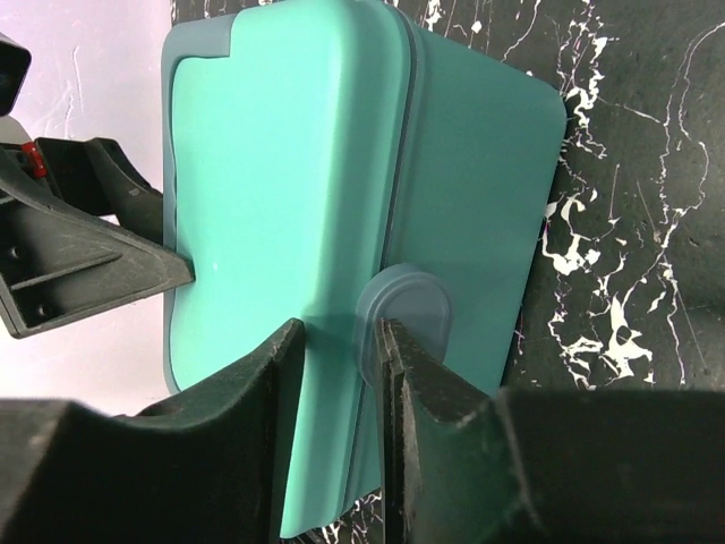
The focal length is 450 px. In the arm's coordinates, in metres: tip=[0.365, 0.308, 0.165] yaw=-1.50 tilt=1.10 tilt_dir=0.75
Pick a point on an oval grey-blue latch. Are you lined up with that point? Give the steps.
Oval grey-blue latch: at (417, 315)
Going straight down, the gripper lands at: (349, 324)
Offset right in the picture ≈ 0.009 m
Offset up in the picture ≈ 0.001 m
Picture right, in the arm's axes = (cos(yaw), sin(yaw)) = (cos(-1.50), sin(-1.50)) = (0.071, -0.997)
Picture up, in the arm's axes = (-sin(yaw), cos(yaw)) = (0.997, 0.071)
Move = offset right × picture right + offset up × picture up = 0.009 × (0.071, -0.997) + 0.001 × (0.997, 0.071) = (0.002, -0.009) m
Target = tip + move = (0.365, 0.308) + (0.002, -0.009) = (0.367, 0.299) m
Distance to move = √(0.002² + (-0.009)²) = 0.009 m
Lined up (within 0.02 m)? 0.009 < 0.02, so yes
